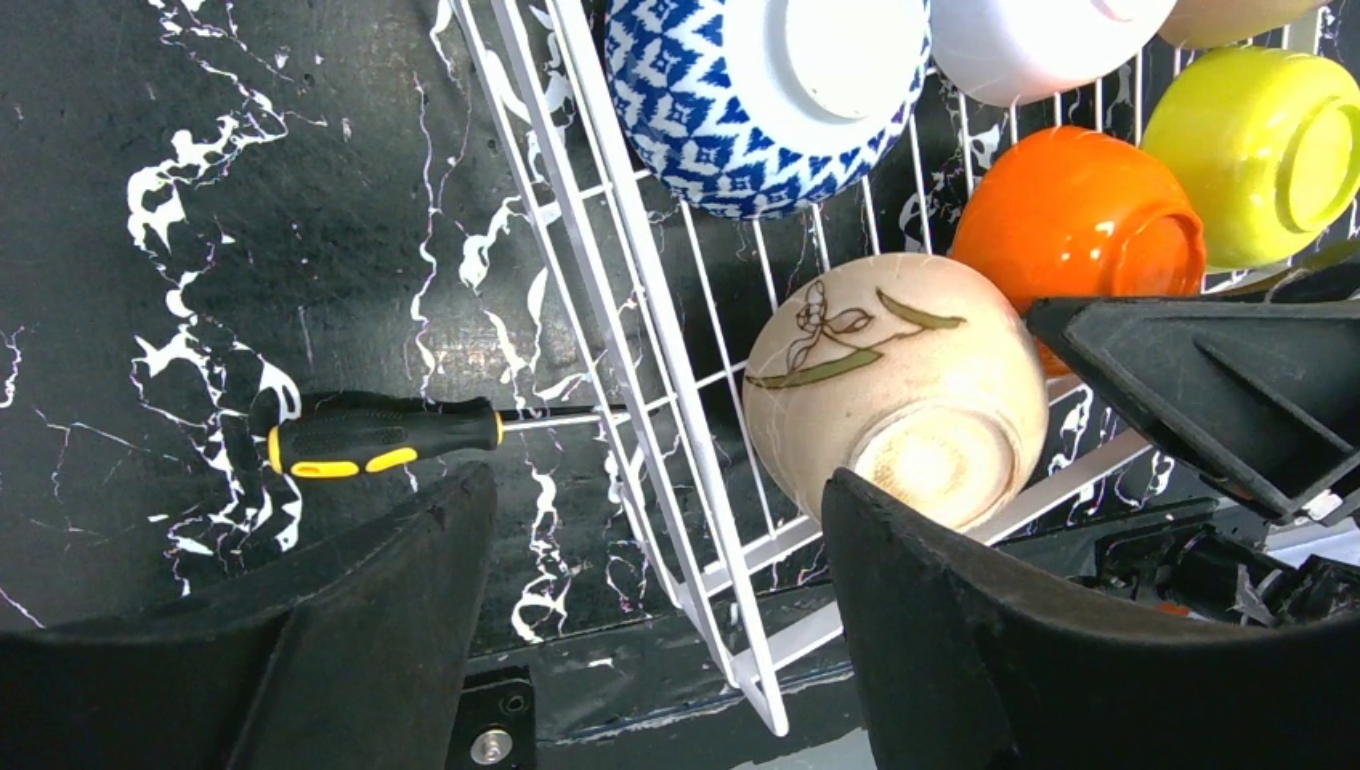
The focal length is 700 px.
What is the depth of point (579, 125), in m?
0.275
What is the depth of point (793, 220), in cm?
32.2
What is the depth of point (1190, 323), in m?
0.212
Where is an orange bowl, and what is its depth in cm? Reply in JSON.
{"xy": [1078, 225], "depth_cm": 27.0}
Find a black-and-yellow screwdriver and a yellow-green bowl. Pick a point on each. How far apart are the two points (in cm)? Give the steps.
Black-and-yellow screwdriver: at (342, 441), depth: about 25.3 cm
Yellow-green bowl: at (1253, 127), depth: about 30.0 cm
Offset in the image plane: about 39.9 cm
Depth offset = 30.0 - 25.3 = 4.7 cm
Straight-line distance = sqrt(offset in the image plane^2 + depth offset^2) = sqrt(39.9^2 + 4.7^2) = 40.2 cm
